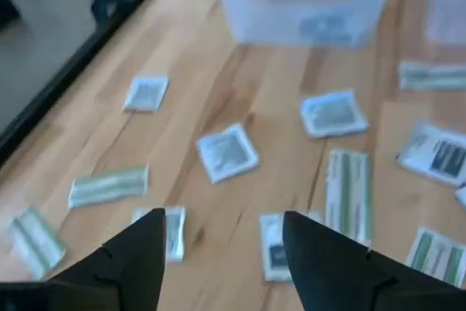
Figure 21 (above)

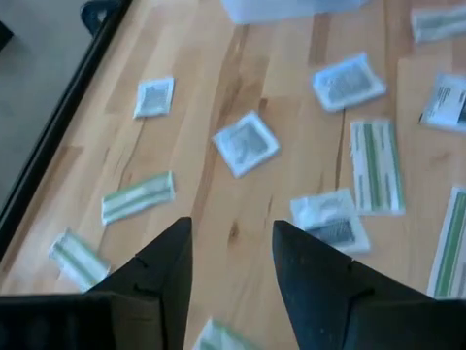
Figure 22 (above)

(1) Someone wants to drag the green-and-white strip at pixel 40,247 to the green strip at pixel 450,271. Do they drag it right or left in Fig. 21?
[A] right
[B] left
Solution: A
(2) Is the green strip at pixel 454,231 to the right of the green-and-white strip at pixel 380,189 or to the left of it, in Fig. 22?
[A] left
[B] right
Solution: B
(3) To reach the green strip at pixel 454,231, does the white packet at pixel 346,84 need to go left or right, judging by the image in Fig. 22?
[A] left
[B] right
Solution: B
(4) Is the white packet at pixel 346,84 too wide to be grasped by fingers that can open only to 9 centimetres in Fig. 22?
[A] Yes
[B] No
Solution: B
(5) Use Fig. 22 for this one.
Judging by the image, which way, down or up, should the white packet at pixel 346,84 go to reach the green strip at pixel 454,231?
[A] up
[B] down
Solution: B
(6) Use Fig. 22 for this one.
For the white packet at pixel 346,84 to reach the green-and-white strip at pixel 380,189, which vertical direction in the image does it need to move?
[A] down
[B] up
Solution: A
